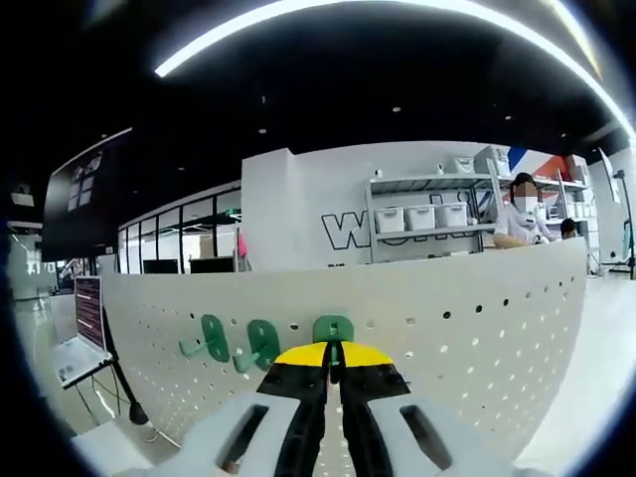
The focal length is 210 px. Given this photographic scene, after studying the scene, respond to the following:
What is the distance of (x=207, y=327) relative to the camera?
148 mm

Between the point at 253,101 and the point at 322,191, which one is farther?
the point at 322,191

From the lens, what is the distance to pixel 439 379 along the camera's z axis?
0.115 m

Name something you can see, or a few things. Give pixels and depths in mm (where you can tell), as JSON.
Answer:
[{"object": "seated person", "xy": [522, 223]}, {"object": "laptop", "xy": [75, 358]}, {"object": "pegboard", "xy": [477, 318], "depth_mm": 113}]

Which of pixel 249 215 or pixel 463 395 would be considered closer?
pixel 463 395

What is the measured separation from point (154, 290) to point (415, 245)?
241.6 centimetres

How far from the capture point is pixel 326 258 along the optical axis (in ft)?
8.548

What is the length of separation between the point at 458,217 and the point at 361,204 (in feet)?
3.905

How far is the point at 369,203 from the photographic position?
78.51 inches

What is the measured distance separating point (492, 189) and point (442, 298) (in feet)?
8.328

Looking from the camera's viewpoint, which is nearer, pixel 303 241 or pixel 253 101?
pixel 253 101

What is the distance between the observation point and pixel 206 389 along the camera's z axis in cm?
15.2

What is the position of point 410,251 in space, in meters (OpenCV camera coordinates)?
(0.932, 0.087, 2.276)

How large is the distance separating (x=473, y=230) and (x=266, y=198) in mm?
2490

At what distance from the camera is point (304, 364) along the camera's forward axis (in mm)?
80

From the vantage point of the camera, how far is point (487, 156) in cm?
193.3

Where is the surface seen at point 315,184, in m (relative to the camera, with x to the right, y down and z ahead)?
(-0.179, -0.789, 2.687)

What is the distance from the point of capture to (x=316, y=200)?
2669mm
